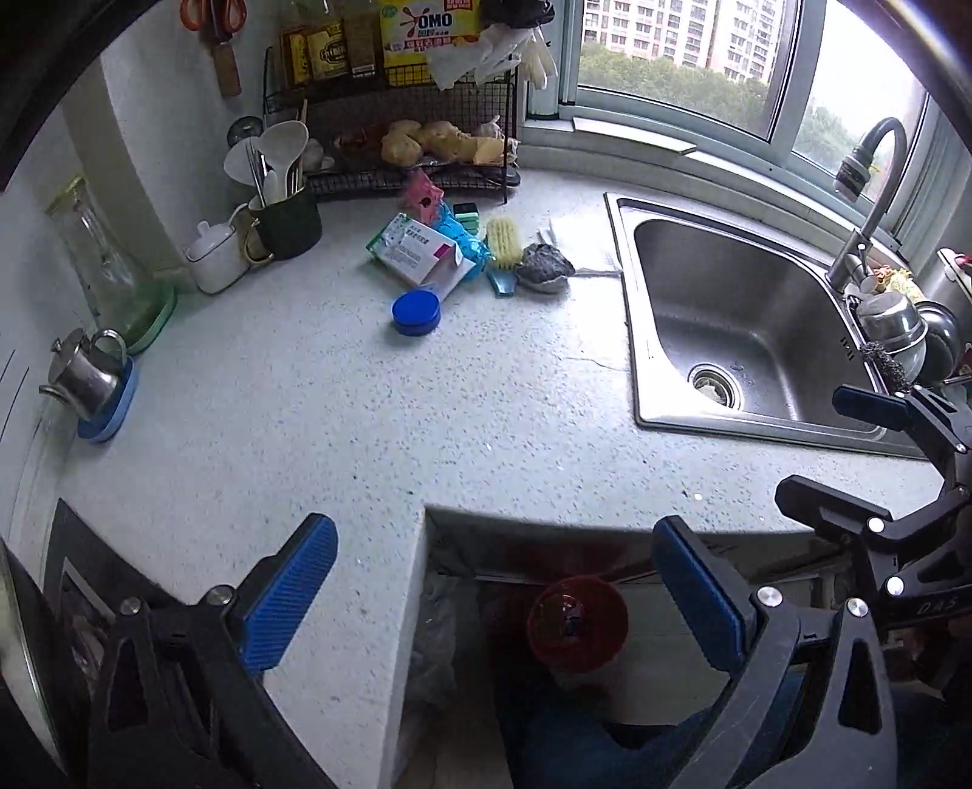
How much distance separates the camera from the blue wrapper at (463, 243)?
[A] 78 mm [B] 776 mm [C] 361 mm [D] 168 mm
[C] 361 mm
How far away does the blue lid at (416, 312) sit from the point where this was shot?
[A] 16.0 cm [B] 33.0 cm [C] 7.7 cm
[B] 33.0 cm
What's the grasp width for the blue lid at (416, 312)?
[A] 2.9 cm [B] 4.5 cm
[B] 4.5 cm
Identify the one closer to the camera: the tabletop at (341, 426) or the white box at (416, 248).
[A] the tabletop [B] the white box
[A] the tabletop
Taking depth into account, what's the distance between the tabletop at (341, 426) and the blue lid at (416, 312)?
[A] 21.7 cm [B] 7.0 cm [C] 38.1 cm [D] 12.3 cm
[D] 12.3 cm
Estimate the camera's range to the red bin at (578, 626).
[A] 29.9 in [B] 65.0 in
[A] 29.9 in
